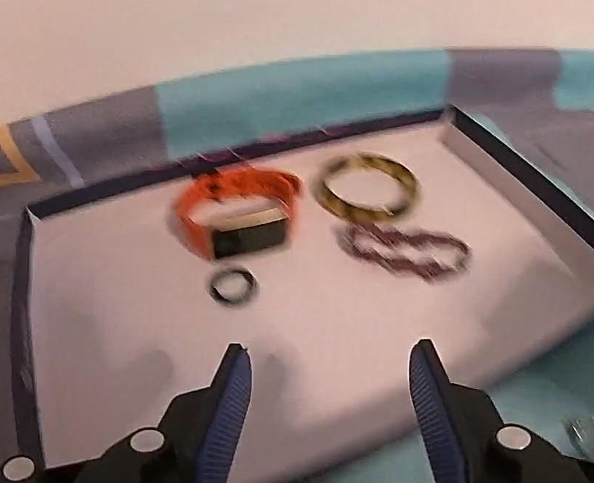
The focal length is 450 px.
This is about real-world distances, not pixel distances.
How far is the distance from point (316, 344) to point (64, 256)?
0.147 m

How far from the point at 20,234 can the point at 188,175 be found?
10.5 centimetres

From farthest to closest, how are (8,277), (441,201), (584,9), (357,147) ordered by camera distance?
1. (584,9)
2. (357,147)
3. (441,201)
4. (8,277)

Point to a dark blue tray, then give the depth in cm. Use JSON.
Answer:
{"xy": [545, 199], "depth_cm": 25.0}

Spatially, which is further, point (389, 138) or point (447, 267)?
point (389, 138)

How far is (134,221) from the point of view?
9.97 inches

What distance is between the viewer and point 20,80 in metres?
0.261

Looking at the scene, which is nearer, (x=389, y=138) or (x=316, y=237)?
(x=316, y=237)

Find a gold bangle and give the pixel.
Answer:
[368, 196]

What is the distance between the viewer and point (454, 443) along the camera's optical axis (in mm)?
77

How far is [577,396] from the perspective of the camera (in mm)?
175

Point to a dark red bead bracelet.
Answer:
[406,253]

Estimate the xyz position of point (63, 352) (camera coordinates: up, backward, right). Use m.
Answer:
(-0.053, -0.190, -0.112)

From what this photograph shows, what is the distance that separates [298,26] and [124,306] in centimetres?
24.1

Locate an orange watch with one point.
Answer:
(245, 213)

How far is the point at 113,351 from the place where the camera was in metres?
0.193

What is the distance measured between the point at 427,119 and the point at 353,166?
0.069m

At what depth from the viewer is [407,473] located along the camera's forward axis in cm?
15.7

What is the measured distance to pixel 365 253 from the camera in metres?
0.236

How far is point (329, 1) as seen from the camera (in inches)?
12.36

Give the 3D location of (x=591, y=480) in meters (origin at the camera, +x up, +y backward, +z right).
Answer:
(-0.046, -0.064, 0.055)

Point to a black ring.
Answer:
(234, 289)
